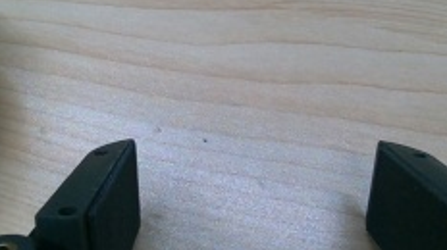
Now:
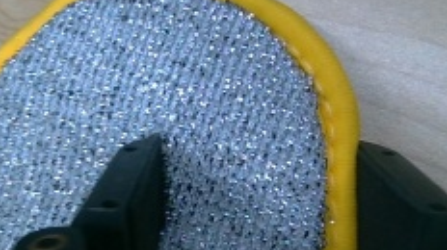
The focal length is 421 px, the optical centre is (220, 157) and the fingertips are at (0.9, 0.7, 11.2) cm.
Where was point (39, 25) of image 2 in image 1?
out of view
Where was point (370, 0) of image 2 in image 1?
out of view
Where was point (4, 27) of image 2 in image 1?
out of view
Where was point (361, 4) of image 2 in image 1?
out of view
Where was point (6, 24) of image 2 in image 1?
out of view
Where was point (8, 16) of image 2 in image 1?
out of view
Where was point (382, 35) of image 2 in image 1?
[27, 1]
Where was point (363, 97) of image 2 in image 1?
[6, 39]
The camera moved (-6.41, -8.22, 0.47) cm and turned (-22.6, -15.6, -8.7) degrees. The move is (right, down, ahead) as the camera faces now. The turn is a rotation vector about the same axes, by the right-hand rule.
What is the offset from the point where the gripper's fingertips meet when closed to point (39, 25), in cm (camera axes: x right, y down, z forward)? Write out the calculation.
In image 1: out of view, so can't triangulate
Depth ≈ 11.8 cm
Right of the camera = (x - centre x) · depth / focal length = (39 - 220) · 11.8 / 421 = -5.1 cm
Down from the camera = (y - centre y) · depth / focal length = (25 - 157) · 11.8 / 421 = -3.7 cm
Offset = (right, down, depth) - fingertips = (-5.1, -3.7, 11.8) - (0.9, 0.7, 11.2) = (-6.0, -4.4, 0.6) cm
If I closed now, would that point be between the fingertips? no
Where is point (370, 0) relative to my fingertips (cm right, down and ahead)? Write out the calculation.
In image 1: out of view, so can't triangulate
Depth ≈ 12.2 cm
Right of the camera = (x - centre x) · depth / focal length = (370 - 220) · 12.2 / 421 = 4.3 cm
Down from the camera = (y - centre y) · depth / focal length = (0 - 157) · 12.2 / 421 = -4.5 cm
Offset = (right, down, depth) - fingertips = (4.3, -4.5, 12.2) - (0.9, 0.7, 11.2) = (3.4, -5.2, 1.0) cm
If I closed now, would that point be between the fingertips? no
